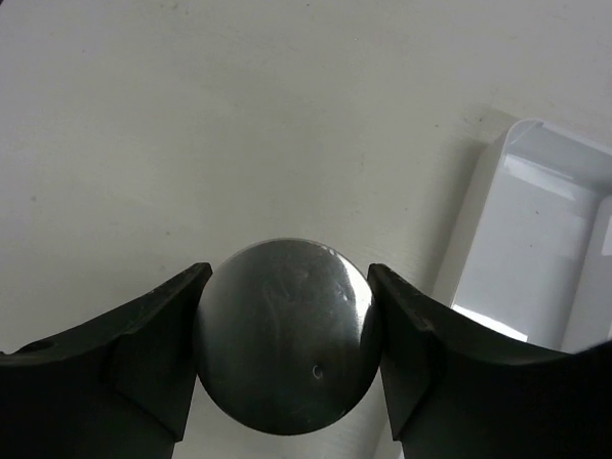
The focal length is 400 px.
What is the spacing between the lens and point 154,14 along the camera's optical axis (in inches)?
12.12

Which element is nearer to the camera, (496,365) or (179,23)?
(496,365)

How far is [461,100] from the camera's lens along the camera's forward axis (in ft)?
0.98

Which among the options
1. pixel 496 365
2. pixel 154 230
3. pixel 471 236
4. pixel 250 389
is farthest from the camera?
pixel 154 230

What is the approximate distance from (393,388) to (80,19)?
1.137 feet

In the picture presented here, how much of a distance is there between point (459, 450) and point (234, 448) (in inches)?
8.49

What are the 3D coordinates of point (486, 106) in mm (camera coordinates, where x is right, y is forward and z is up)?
(136, 300, 93)

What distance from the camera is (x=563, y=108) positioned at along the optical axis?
0.30 m

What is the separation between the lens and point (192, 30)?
30.6 centimetres

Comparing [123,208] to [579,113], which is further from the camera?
[579,113]

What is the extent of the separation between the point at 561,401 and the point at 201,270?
0.365ft

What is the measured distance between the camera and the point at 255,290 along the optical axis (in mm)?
112

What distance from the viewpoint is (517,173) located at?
28.8 cm

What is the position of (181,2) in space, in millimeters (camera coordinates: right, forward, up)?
(-98, 311, 179)

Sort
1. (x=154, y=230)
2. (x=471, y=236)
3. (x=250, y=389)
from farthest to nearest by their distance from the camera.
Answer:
1. (x=154, y=230)
2. (x=471, y=236)
3. (x=250, y=389)

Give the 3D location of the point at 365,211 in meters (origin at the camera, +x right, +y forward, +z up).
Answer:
(0.042, 0.281, 0.013)

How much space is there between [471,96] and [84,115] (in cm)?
28.8

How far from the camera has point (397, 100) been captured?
0.979ft

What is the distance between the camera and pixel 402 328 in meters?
0.10

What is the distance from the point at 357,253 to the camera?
0.902 ft

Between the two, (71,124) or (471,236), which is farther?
(71,124)

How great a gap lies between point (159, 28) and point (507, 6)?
0.906 feet

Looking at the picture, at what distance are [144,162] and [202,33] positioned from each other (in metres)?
0.11
